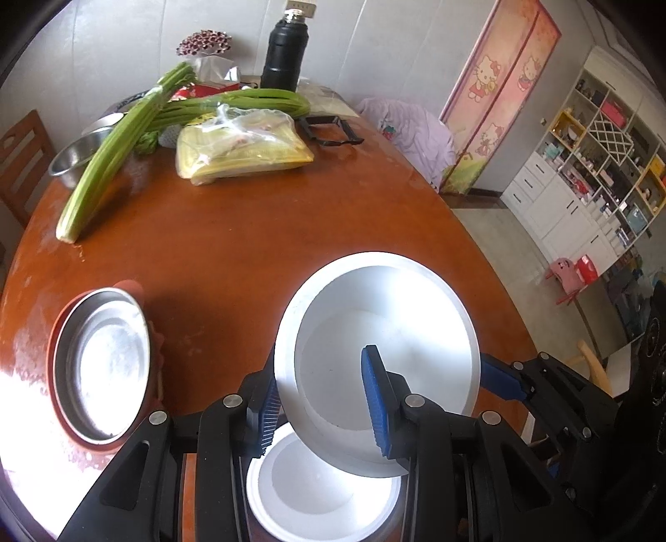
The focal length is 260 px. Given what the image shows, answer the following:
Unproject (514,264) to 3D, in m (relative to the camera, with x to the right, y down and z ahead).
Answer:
(1.670, -0.191, 1.866)

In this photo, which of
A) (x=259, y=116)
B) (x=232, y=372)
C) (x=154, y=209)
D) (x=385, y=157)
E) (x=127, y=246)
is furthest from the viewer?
(x=385, y=157)

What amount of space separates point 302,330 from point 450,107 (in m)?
1.78

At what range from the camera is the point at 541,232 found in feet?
7.02

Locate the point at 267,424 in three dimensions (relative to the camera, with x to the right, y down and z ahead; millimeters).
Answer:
(-21, 47, 77)

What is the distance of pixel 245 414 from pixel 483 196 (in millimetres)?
3050

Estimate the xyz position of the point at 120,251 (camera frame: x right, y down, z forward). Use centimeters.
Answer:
(-26.4, -4.3, 24.5)

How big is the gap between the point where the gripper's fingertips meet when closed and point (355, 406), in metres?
0.04

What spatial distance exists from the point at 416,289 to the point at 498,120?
219.5 cm

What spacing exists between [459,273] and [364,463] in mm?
348

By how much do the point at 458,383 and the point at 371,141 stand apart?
0.60 meters

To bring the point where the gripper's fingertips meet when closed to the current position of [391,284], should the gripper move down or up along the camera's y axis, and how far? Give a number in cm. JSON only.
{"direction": "up", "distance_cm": 3.5}

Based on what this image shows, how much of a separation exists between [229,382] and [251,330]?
0.187ft

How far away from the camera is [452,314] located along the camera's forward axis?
0.13 meters

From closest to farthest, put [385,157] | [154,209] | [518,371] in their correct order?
[518,371] < [154,209] < [385,157]

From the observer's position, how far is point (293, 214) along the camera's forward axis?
343 mm

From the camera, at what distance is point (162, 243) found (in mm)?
267

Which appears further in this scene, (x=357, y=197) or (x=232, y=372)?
(x=357, y=197)

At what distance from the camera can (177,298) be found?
0.24 m

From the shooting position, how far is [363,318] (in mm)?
156

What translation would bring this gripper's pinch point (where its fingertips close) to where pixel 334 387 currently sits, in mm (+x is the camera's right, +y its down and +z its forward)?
(4, 22, 4)

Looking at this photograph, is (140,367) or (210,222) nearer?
(140,367)

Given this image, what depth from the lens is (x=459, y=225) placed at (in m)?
0.44

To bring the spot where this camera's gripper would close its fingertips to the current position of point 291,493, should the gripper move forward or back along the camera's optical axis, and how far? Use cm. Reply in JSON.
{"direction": "forward", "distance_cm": 2.5}

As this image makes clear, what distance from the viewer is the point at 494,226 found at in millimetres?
2090

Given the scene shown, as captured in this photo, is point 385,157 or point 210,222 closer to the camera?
point 210,222

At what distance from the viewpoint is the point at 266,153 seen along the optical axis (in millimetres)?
342
